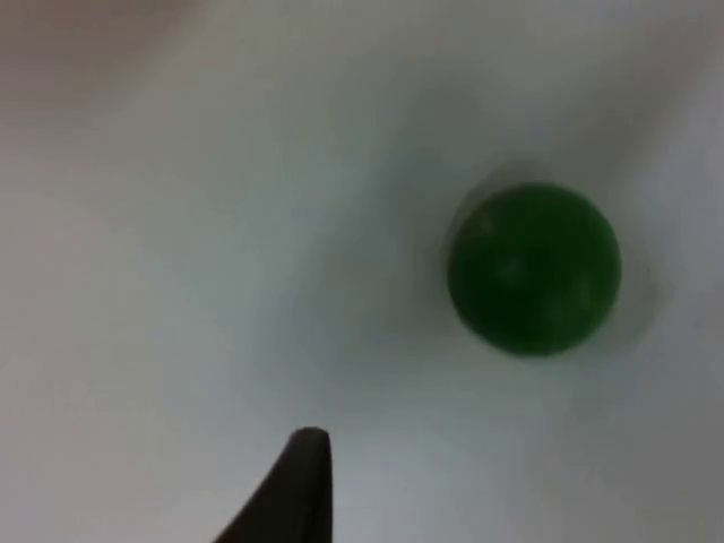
Q: Find a ball. Give the pixel, then the depth in centimetres. If something is missing from the image, reply 'not visible'.
A: (534, 270), 17 centimetres
Q: distance from camera to the point at (115, 462), in centimetres? Round it. Tell me briefly.
A: Roughly 20 centimetres.
Q: Work out how far the point at (125, 417) is from the camera's viewpoint. Measure in centimetres. Round it. Tell me briefly.
A: 20 centimetres or so.
